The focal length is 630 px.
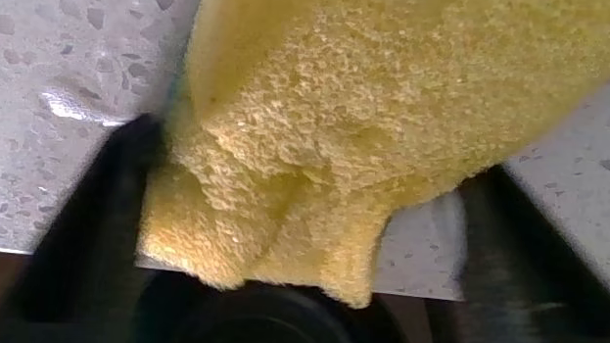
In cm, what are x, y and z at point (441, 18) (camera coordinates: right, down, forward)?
(1.8, -2.1, 8.7)

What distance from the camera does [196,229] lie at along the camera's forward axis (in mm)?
114

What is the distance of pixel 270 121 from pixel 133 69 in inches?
1.24

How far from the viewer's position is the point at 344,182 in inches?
4.24

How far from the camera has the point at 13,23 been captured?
0.105 meters

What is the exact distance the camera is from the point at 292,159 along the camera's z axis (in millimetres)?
102

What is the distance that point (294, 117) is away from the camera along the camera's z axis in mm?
96

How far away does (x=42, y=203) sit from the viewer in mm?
141

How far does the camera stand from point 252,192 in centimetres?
10.9

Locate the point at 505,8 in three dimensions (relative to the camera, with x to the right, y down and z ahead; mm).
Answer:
(26, -22, 86)

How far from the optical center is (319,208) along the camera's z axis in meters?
0.113

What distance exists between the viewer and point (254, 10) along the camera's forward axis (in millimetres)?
88

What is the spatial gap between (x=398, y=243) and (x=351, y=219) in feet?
0.150

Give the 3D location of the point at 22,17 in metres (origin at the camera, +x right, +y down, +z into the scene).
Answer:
(-0.049, -0.027, 0.105)
